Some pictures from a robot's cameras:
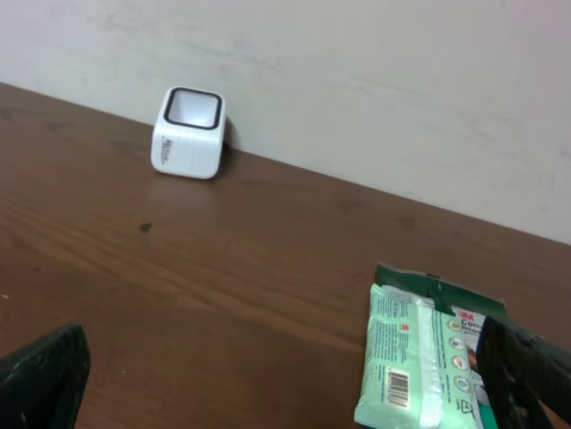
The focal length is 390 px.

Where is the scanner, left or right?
Left
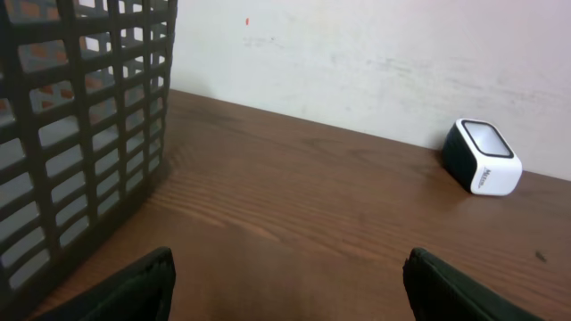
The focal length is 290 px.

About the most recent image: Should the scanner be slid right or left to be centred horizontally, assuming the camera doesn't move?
Left
